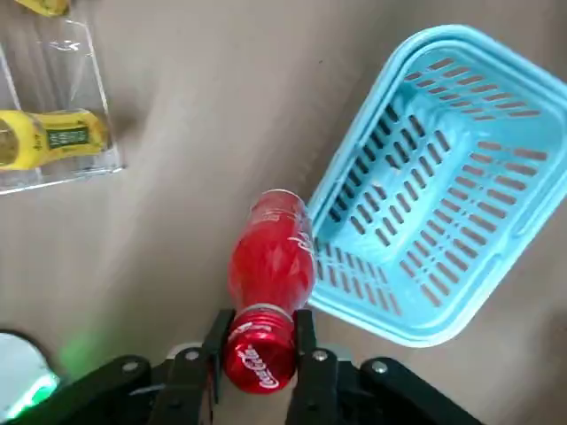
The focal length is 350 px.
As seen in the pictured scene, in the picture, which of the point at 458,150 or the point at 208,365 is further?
the point at 458,150

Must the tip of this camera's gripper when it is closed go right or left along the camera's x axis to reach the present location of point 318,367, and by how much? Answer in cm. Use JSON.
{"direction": "right", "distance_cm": 1.8}

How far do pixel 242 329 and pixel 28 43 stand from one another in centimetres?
56.5

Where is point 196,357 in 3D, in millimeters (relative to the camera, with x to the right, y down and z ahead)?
(-28, 44, 108)

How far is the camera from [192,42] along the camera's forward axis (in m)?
0.48

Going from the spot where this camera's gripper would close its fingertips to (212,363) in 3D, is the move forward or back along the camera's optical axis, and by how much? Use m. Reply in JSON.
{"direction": "back", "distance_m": 0.042}

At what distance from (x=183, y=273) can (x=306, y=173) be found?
26.6 centimetres

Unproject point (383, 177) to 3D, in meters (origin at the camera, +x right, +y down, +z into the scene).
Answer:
(0.153, -0.062, 0.535)

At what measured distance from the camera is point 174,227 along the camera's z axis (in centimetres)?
55.7

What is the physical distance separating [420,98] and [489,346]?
47.2 centimetres

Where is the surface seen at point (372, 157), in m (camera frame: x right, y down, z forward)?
(0.134, -0.092, 0.526)

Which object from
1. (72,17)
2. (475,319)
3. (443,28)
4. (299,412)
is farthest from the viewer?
(475,319)

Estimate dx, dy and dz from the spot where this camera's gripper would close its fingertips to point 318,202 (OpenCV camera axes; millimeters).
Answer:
(43, -66, 205)

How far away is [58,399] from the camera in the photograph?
0.09 meters

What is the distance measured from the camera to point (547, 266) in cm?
58.7

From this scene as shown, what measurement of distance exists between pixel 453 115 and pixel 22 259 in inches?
28.57

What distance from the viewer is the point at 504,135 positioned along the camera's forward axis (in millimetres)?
447

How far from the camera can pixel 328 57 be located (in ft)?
1.60

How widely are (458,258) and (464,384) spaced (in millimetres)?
366

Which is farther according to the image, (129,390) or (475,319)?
(475,319)

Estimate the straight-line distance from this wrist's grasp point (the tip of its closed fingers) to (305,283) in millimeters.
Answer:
36

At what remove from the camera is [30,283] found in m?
0.58

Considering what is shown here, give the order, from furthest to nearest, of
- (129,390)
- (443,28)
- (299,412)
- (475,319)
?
(475,319), (443,28), (129,390), (299,412)

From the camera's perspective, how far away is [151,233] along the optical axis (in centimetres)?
55.9

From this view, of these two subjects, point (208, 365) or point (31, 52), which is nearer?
point (208, 365)

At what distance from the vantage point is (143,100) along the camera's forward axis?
500mm

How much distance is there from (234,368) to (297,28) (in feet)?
1.56
